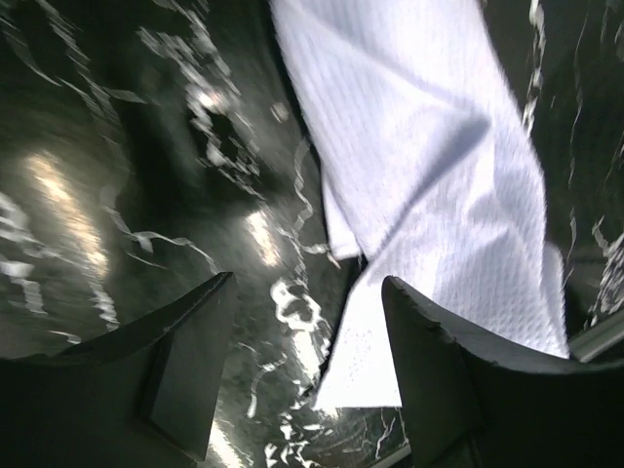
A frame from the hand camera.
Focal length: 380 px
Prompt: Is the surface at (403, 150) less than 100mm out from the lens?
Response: no

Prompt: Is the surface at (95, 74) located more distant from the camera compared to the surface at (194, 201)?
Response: no

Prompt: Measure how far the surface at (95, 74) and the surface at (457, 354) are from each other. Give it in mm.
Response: 160mm

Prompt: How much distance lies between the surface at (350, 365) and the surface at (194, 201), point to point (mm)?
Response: 156mm

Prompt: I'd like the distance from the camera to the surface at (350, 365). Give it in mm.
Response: 260mm

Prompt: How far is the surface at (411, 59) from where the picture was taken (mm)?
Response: 184mm

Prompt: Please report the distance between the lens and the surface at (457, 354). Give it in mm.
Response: 77mm

